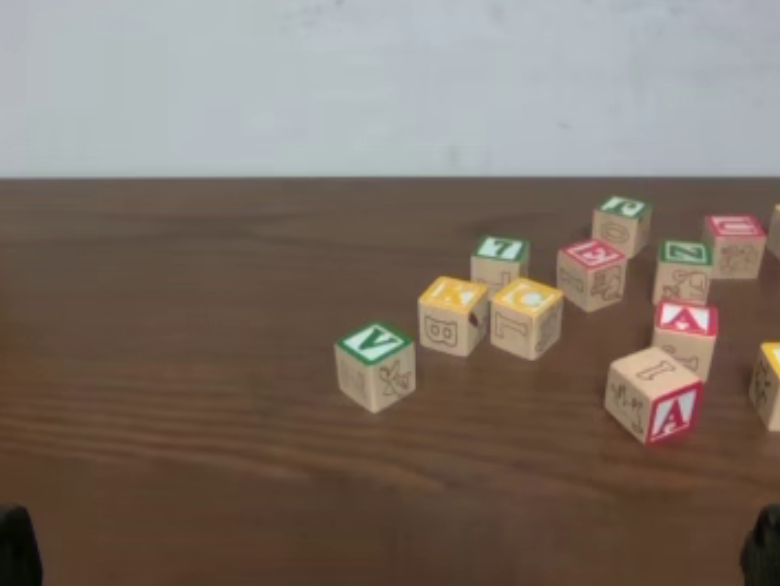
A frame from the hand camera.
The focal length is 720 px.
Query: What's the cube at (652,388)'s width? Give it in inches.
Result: Just about 1.9 inches.
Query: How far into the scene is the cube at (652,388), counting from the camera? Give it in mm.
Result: Approximately 322 millimeters.
